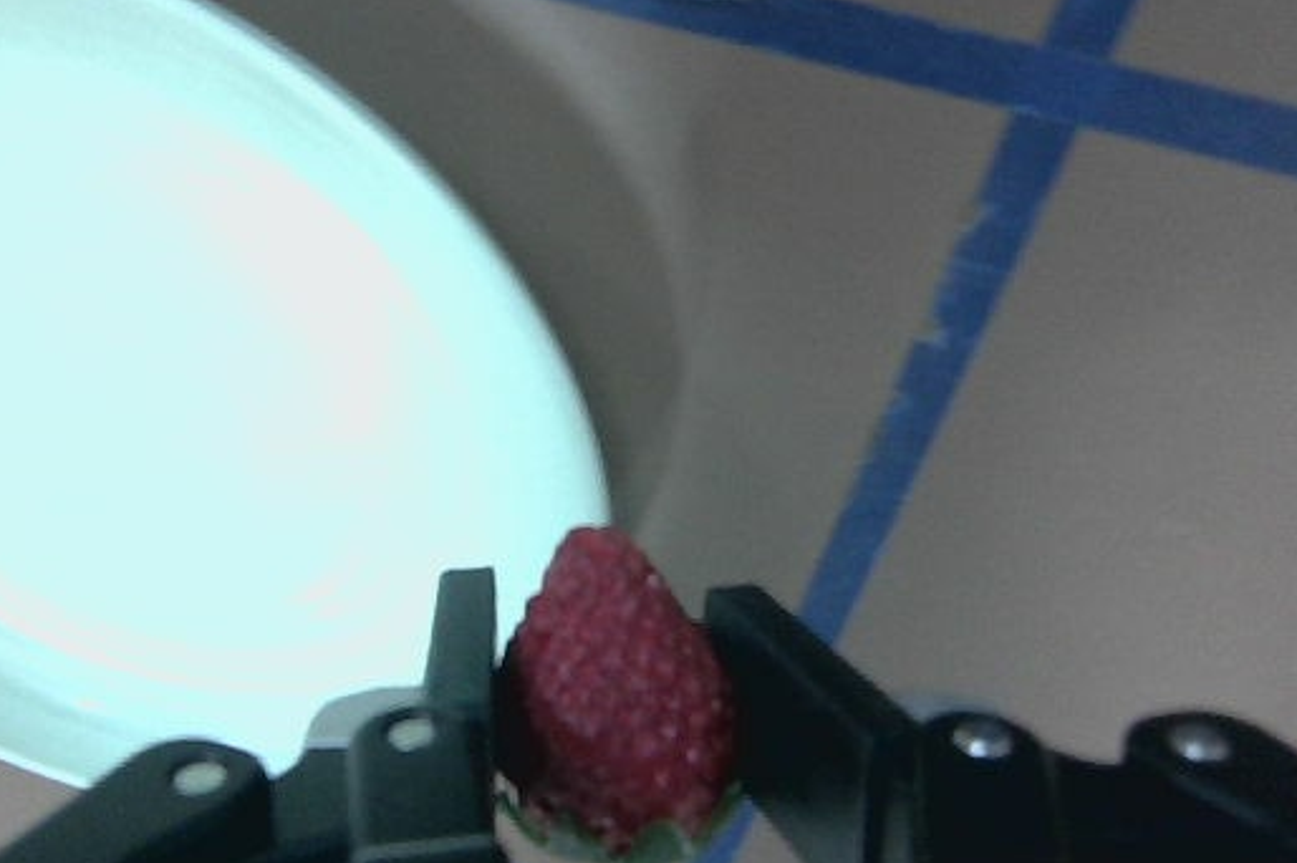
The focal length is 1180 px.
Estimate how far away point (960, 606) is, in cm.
22.1
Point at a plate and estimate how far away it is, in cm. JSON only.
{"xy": [31, 354], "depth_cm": 22.2}
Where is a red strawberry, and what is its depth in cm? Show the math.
Pixel: (611, 695)
Edge pixels: (616, 531), (616, 856)
Size in the image = 856 - 531 = 325 px
Physical size ~ 3.8 cm
Depth = focal length * physical size / size in the image = 1180 * 3.8 / 325 = 13.8 cm
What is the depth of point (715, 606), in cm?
14.8
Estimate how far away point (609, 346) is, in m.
0.202
